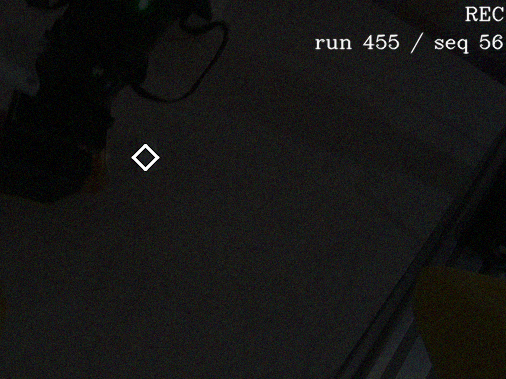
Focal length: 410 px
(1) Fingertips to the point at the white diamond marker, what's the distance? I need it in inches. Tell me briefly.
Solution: 11.1 inches.
